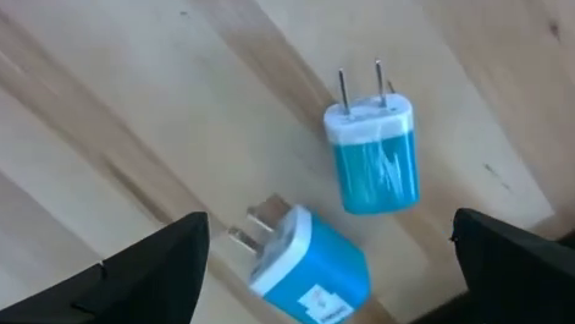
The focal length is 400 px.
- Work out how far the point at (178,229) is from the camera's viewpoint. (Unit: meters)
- Depth: 0.093 meters.
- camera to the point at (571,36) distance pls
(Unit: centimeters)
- The depth is 14.0 centimeters.
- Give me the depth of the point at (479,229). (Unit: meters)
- Its depth is about 0.093 meters.
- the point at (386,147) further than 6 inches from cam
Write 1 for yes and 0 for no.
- 0
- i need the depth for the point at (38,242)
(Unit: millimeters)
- The depth is 192 millimeters.
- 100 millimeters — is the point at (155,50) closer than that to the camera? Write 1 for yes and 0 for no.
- 0
